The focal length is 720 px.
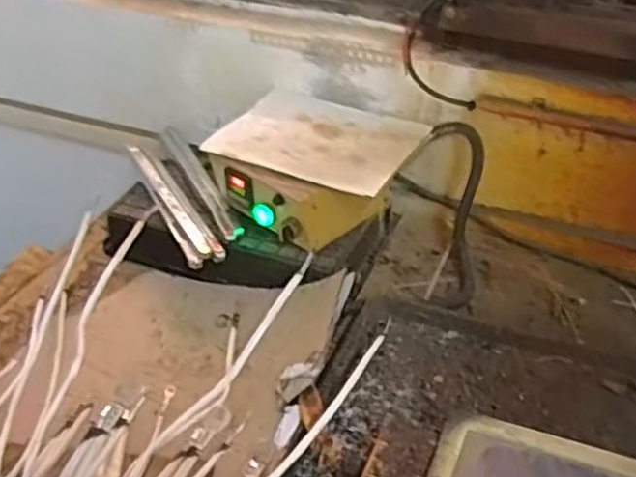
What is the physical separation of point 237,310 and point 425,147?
1.161 feet

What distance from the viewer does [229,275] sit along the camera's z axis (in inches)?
38.57

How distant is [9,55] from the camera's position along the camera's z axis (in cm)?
137.2

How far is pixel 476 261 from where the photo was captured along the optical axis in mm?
1011

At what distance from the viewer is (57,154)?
1720 mm

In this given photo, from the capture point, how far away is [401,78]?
3.386 feet

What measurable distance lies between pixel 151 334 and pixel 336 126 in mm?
386

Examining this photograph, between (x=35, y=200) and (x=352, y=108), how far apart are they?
38.76 inches

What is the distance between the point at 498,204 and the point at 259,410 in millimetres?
472

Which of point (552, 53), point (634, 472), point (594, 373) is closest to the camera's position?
point (634, 472)

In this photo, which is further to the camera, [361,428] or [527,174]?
[527,174]

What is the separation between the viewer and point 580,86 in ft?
2.992

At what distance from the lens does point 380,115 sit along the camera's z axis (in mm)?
1054

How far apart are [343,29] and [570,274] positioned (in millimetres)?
477

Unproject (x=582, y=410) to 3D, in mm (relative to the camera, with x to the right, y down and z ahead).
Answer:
(291, 190, 768)

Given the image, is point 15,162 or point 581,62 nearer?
point 581,62

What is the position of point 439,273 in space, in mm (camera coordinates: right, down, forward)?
(170, 50, 1002)

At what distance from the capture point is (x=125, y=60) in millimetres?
1328

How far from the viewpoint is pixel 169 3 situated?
121.1cm

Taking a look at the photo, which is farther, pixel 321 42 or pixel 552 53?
pixel 321 42

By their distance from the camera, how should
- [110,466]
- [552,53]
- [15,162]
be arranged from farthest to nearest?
[15,162], [552,53], [110,466]

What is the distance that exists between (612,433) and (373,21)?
0.655m

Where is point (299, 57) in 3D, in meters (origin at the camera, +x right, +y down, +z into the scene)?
(-0.026, -0.262, 1.076)
